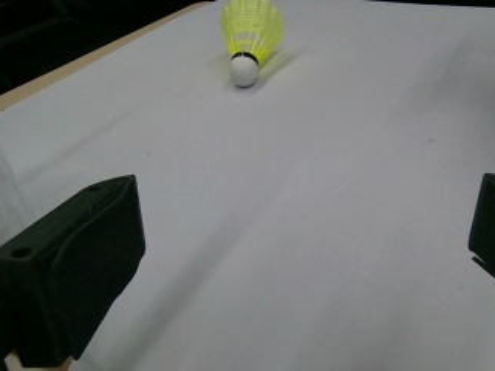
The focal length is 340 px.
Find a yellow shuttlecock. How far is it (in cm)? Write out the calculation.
Location: (252, 19)
Opposite edges: (228, 43), (277, 43)
Size in the image = 277 - 228 = 49 px
Actual size: about 4.9 cm
Depth = focal length * actual size / size in the image = 340 * 4.9 / 49 = 34.0 cm
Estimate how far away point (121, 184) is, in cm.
7.7
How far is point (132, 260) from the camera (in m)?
0.079
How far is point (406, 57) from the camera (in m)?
0.331
